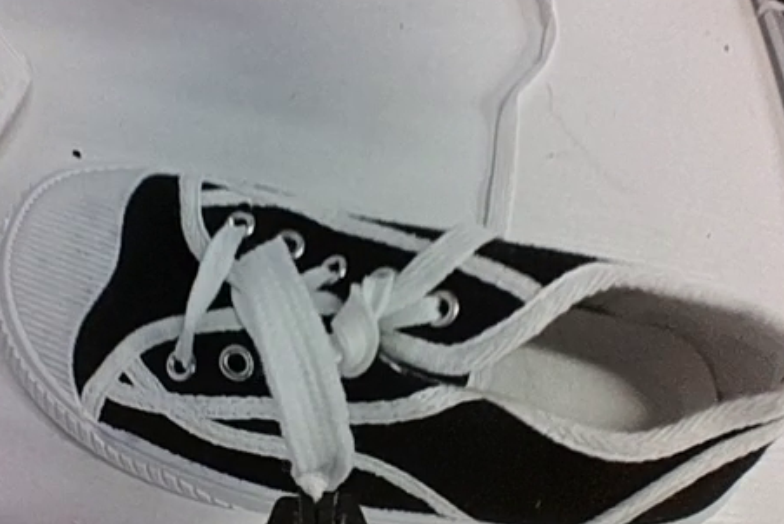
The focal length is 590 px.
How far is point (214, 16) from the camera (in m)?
0.262
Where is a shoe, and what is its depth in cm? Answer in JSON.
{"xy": [586, 350], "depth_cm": 16.0}
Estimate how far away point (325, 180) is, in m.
0.223
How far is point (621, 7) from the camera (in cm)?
28.0
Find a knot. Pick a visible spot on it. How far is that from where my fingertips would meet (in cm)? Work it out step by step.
Where the fingertips would meet: at (323, 513), depth ≈ 9.4 cm
Knot: at (355, 328), depth ≈ 12.0 cm
Forward = object depth − fingertip depth = 12.0 − 9.4 = 2.6 cm
Right of the fingertips ≈ 0.7 cm
Down from the fingertips ≈ -2.8 cm
Straight-line distance = √(forward² + right² + down²) = √(2.6² + 0.7² + (-2.8)²) = 3.9 cm
